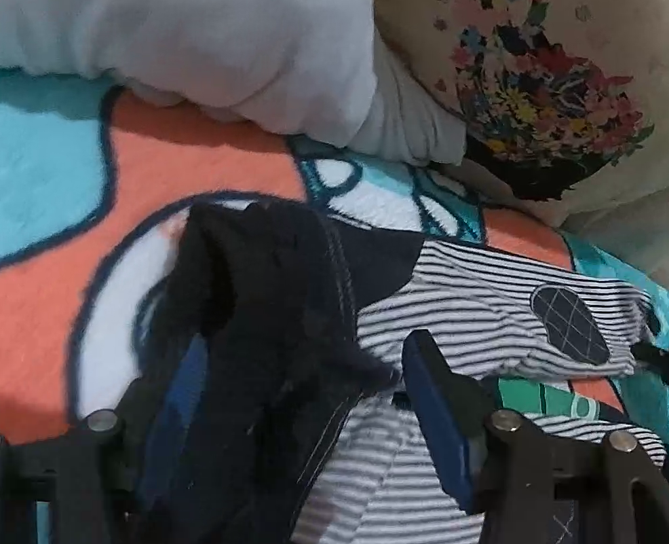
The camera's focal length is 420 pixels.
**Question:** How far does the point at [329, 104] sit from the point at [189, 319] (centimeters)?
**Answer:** About 14.8 centimeters.

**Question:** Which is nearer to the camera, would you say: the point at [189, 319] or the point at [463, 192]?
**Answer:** The point at [189, 319].

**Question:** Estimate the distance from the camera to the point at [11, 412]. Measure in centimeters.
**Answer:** About 12.6 centimeters.

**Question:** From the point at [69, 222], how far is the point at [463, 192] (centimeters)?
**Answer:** About 29.6 centimeters.

